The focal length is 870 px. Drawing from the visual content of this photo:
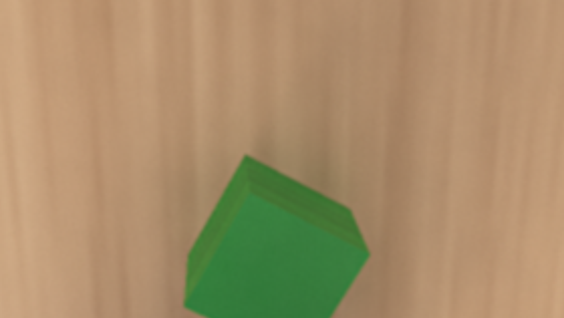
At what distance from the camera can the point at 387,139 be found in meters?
0.158

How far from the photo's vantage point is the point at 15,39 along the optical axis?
0.485 feet

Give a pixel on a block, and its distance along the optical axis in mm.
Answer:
(274, 260), 138 mm

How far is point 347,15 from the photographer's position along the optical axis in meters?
0.151

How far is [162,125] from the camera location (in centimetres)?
15.4
